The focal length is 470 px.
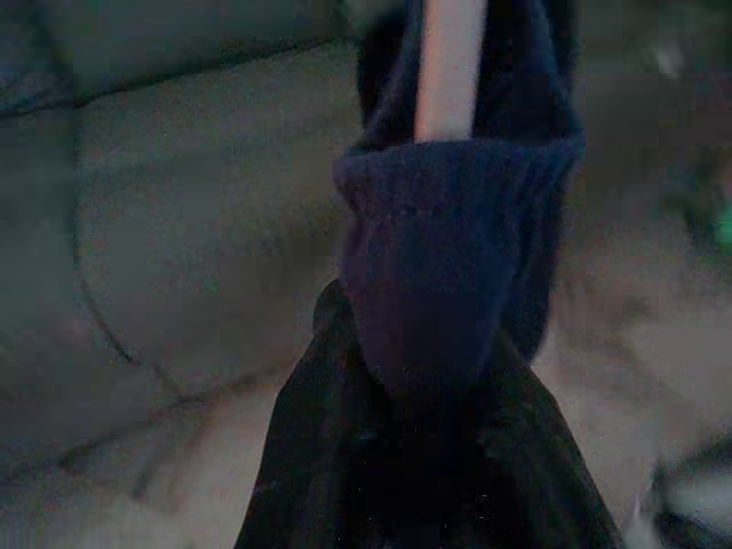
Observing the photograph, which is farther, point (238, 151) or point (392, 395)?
point (238, 151)

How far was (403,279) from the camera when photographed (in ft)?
0.19

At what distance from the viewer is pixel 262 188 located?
0.51m

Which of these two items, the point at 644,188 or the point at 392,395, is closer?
the point at 392,395

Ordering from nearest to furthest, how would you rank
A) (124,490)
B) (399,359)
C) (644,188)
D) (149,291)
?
(399,359), (149,291), (124,490), (644,188)

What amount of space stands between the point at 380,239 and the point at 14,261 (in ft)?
1.73

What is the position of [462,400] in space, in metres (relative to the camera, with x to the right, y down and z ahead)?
(0.012, 0.017, 0.061)

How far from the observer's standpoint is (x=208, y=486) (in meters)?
0.71

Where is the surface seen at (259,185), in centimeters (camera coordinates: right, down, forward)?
(-12.4, -9.9, 51.1)

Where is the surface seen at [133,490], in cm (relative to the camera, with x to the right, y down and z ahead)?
(-36.8, 33.2, 70.8)

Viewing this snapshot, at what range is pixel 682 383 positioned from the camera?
0.80 meters

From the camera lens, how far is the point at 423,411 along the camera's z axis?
6.1 cm

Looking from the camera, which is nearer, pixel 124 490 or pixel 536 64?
pixel 536 64

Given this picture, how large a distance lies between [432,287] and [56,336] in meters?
0.52

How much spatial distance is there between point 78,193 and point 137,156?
0.08 metres

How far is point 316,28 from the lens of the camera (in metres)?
0.80

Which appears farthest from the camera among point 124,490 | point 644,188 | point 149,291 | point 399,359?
point 644,188

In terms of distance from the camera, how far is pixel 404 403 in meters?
0.06

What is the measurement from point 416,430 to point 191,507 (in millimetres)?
762

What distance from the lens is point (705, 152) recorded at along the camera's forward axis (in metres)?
0.86

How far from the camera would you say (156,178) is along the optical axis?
520 mm

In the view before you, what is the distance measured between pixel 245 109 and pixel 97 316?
310mm
